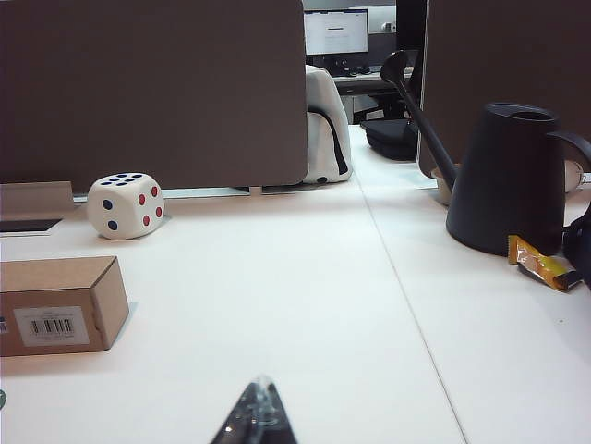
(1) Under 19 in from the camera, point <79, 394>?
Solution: yes
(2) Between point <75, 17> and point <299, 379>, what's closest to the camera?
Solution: point <299, 379>
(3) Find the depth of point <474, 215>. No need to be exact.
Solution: roughly 22 in
